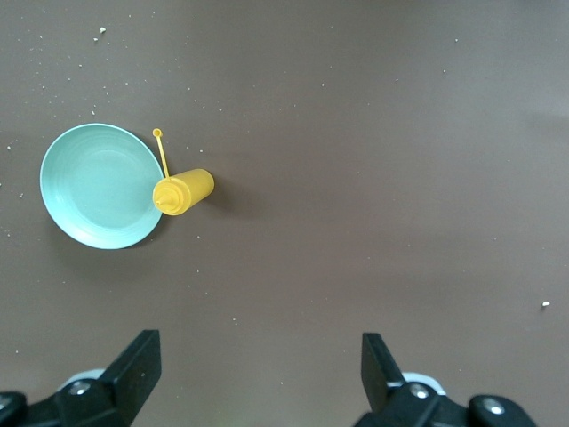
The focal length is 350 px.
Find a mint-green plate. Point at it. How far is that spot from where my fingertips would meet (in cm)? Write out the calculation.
Where the fingertips would meet: at (264, 340), depth ≈ 16.4 cm
Mint-green plate: at (100, 173), depth ≈ 55.1 cm
Forward = object depth - fingertip depth = 55.1 - 16.4 = 38.7 cm
Right of the fingertips ≈ -29.0 cm
Down from the fingertips ≈ -12.6 cm
Distance = √(forward² + right² + down²) = √(38.7² + (-29.0)² + (-12.6)²) = 50.0 cm
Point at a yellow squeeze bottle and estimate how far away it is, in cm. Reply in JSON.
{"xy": [176, 193], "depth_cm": 40.6}
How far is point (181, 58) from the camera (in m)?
0.518
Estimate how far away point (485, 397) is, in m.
0.098
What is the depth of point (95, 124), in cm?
51.4
